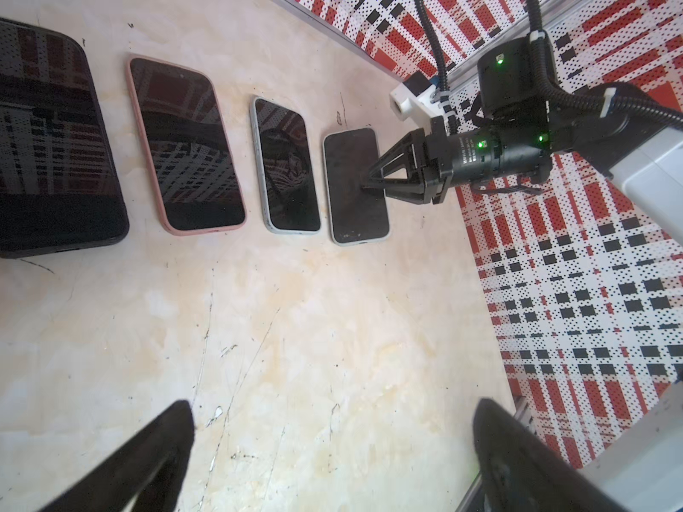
**Question:** Seen from the camera, which is farther off, the surface at (608,103) or the surface at (573,40)?
**Answer:** The surface at (573,40)

**Question:** Let me know how far beyond the surface at (318,478) the surface at (402,55) sits along the viewing direction.
**Answer:** 35.0 centimetres

**Question:** Need depth of the surface at (176,463) from the camera.
**Answer:** 9.0 centimetres

**Question:** Which is the far one, the surface at (82,215) or the surface at (664,357)?
**Answer:** The surface at (664,357)

**Question:** Estimate, in the real 3D scene, the distance from the surface at (608,103) to the surface at (318,478).
**Answer:** 40.9 centimetres

